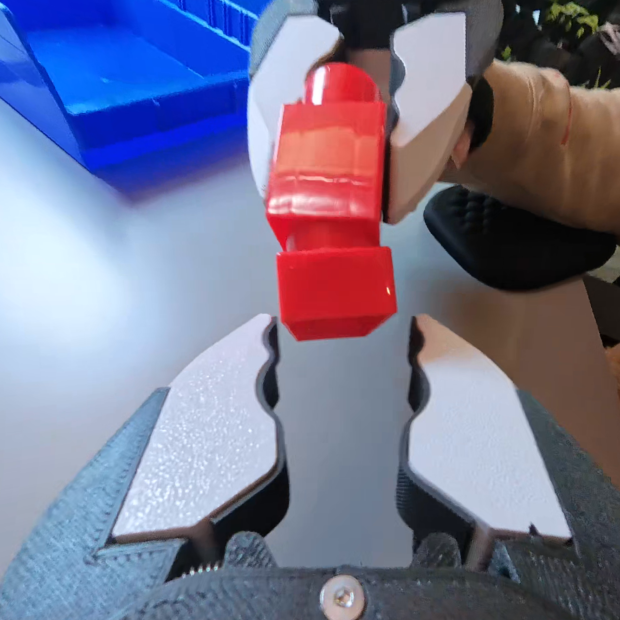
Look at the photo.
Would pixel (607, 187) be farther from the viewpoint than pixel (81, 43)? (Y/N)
N
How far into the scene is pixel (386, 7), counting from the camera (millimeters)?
~165 mm
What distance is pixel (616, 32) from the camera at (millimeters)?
~705 mm
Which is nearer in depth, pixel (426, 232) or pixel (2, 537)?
pixel (2, 537)
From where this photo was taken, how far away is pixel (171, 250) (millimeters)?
~279 mm
